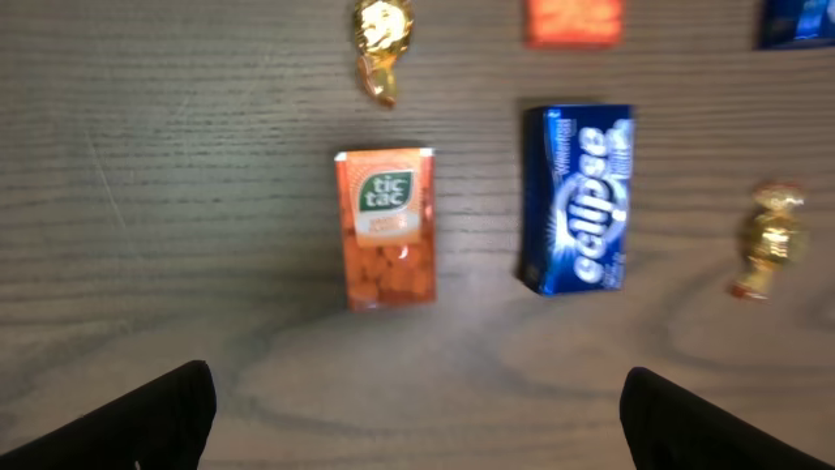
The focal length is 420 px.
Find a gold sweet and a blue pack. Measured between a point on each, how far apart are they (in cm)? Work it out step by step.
Gold sweet: pixel (379, 31), depth ≈ 15.8 cm
Blue pack: pixel (578, 197), depth ≈ 16.8 cm
Offset in the image plane ≈ 10.0 cm
Depth offset = 16.8 - 15.8 = 1.0 cm
Total distance = √(offset in the image plane² + depth offset²) = √(10.0² + 1.0²) = 10.0 cm
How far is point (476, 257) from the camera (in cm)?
19.0
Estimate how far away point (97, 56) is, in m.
0.152
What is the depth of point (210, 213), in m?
0.168
